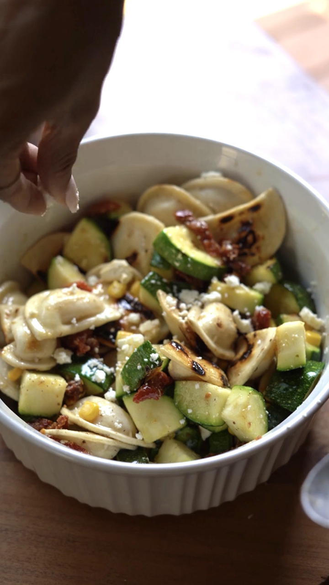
Looking at this photo, what's the depth of the sun-dried tomato piece at 199,231?
47.7 cm.
Depth-wise, the spot at pixel 168,353 or the spot at pixel 281,246: which comes first?
The spot at pixel 168,353.
Find the depth of the spot at pixel 242,238.
48.2 cm.
What's the camera's distance to the green zucchini chunk at 187,253?
45.5 cm.
Need depth of the spot at pixel 214,244 from the camera.
47.5 cm.
